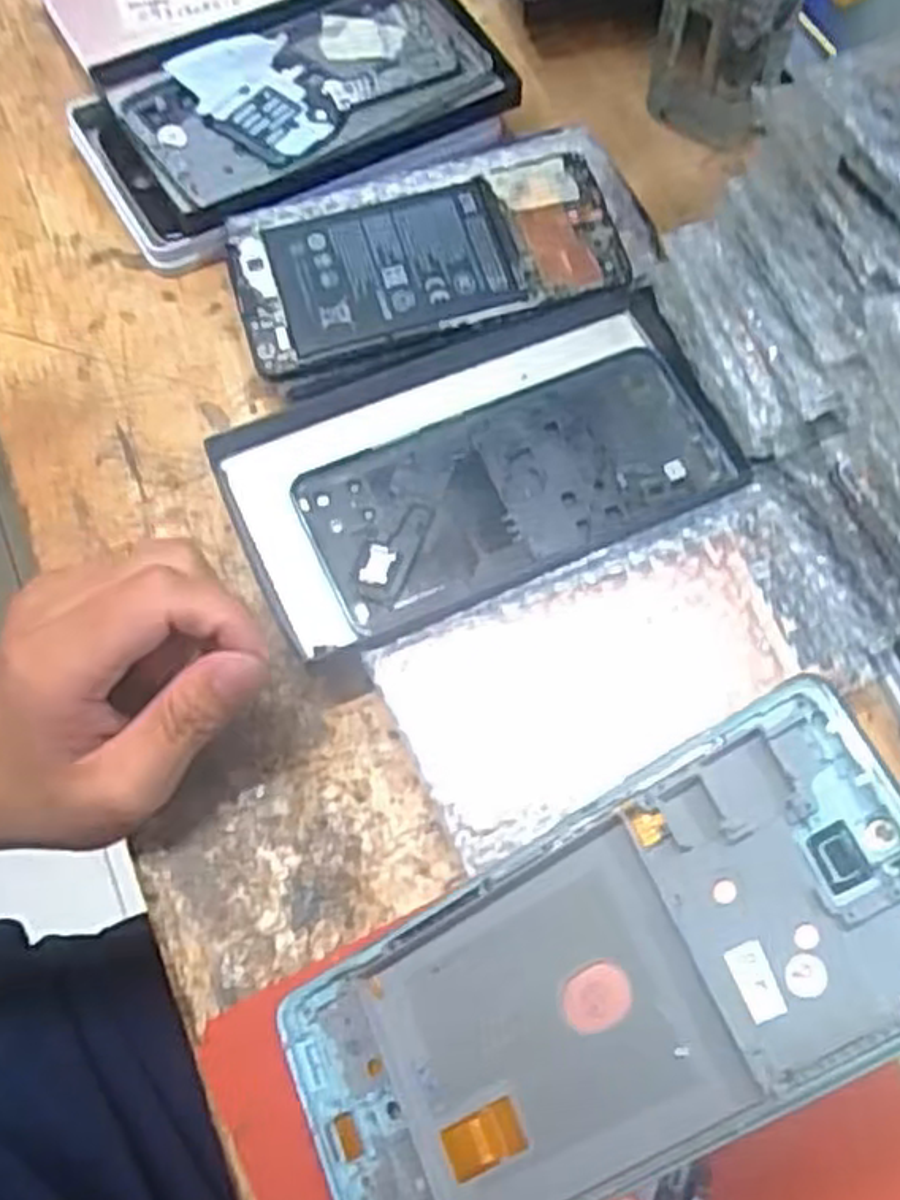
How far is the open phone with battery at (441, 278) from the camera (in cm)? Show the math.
Endpoints: (241, 321), (630, 192)
True size ≈ 17.7 cm
Size in pixels = √((630 − 241)² + (321 − 192)²) = 410 px
Focal length ≈ 1020 px
Depth = focal length × true size / size in pixels = 1020 × 17.7 / 410 = 44.0 cm
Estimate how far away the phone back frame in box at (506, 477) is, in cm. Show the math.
Endpoints: (247, 560), (693, 374)
True size ≈ 19.5 cm
Size in pixels = √((693 − 247)² + (560 − 374)²) = 483 px
Depth = focal length × true size / size in pixels = 1020 × 19.5 / 483 = 41.2 cm
